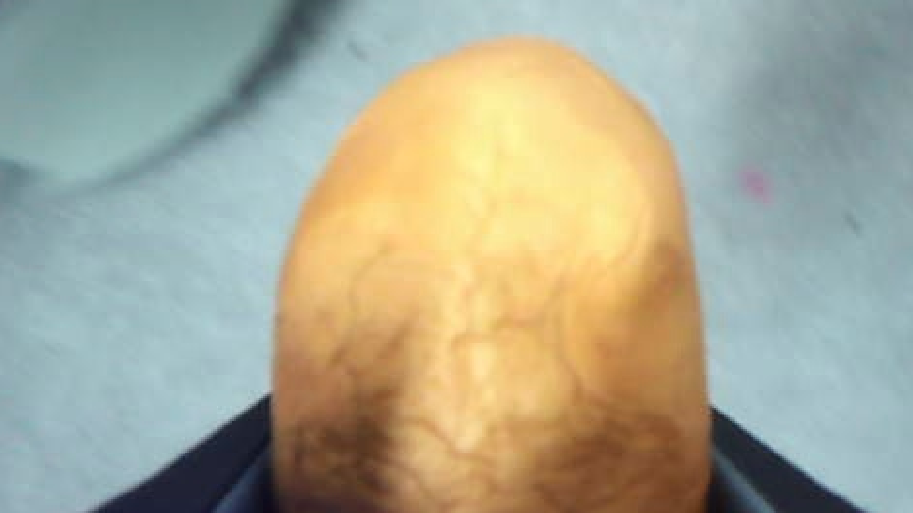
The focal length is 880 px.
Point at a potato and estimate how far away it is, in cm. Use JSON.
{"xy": [494, 371], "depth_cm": 8.1}
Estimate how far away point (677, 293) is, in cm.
9.3
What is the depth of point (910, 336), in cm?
31.8
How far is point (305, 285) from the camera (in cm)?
9.0
